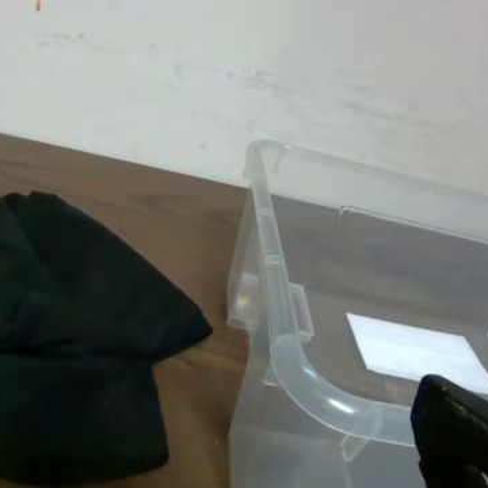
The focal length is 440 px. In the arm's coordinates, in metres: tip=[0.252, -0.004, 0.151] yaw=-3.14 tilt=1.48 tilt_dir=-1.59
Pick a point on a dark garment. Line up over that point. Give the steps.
Dark garment: pixel (11, 298)
Where the gripper would land: below the picture
Error right in the picture ≈ -0.079 m
Error up in the picture ≈ 0.126 m
Picture right, in the arm's axes = (cos(yaw), sin(yaw)) = (cos(-3.14), sin(-3.14)) = (-1.000, -0.002)
Picture up, in the arm's axes = (-sin(yaw), cos(yaw)) = (0.002, -1.000)
Move = error right × picture right + error up × picture up = -0.079 × (-1.000, -0.002) + 0.126 × (0.002, -1.000) = (0.079, -0.126) m
Target = tip + move = (0.252, -0.004) + (0.079, -0.126) = (0.331, -0.130) m
Distance to move = √(0.079² + (-0.126)²) = 0.149 m
Already lined up (within 0.02 m)? 0.149 ≥ 0.02, so no
